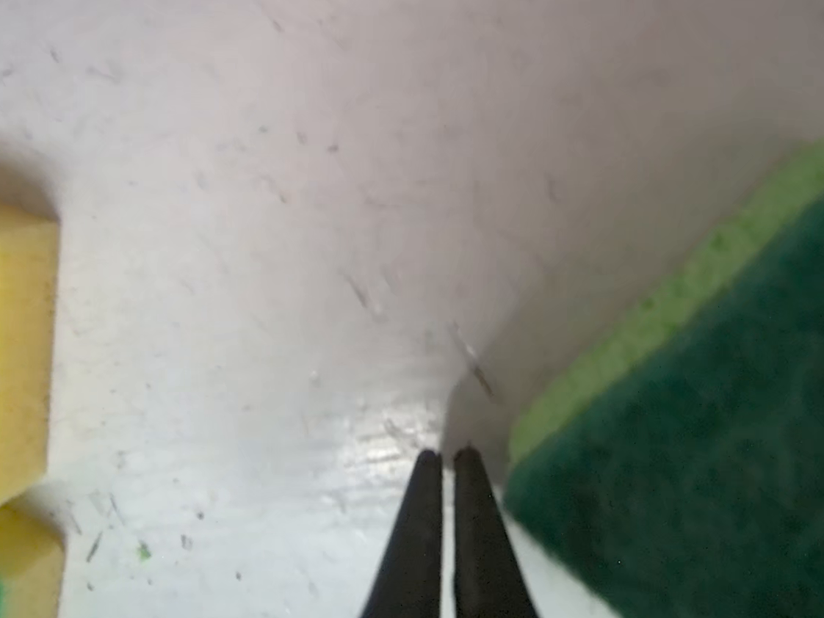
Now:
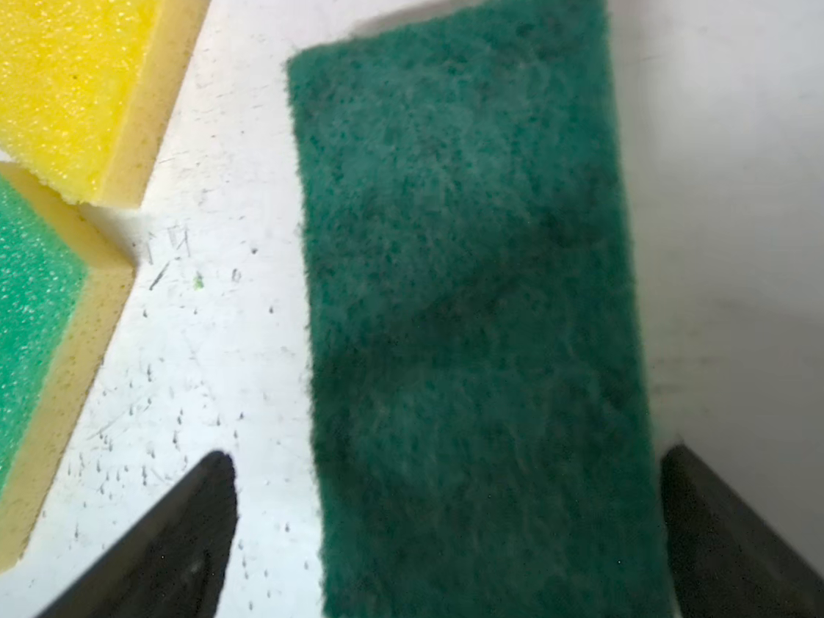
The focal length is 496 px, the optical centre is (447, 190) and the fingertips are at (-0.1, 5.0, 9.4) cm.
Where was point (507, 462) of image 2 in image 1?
out of view
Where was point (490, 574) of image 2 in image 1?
out of view
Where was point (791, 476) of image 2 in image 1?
out of view
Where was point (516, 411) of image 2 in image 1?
out of view
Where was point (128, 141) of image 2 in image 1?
[5, 429]
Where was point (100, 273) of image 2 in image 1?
[20, 579]
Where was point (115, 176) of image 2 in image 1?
[2, 469]
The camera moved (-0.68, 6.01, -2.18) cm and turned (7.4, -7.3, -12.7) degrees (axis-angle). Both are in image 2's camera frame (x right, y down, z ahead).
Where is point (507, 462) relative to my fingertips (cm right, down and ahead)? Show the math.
Same point in image 1: out of view, so can't triangulate
Estimated depth ≈ 9.0 cm
Right of the camera ≈ 1.1 cm
Down from the camera ≈ 4.6 cm
Offset = (right, down, depth) − fingertips = (1.1, 4.6, 9.0) − (-0.1, 5.0, 9.4) = (1.2, -0.4, -0.4) cm
Between the fingers? yes
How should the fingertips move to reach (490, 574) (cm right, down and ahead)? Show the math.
Same point in image 1: out of view, so can't triangulate
Estimated depth ≈ 9.0 cm
Right of the camera ≈ 0.8 cm
Down from the camera ≈ 6.5 cm
Offset = (right, down, depth) − fingertips = (0.8, 6.5, 9.0) − (-0.1, 5.0, 9.4) = (0.9, 1.5, -0.4) cm
Between the fingers? maybe
